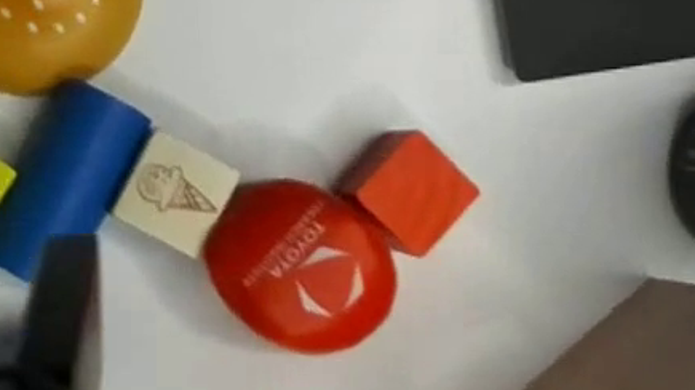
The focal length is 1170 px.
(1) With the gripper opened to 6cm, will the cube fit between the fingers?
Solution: Yes.
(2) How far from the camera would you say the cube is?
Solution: It's 36.3cm away.
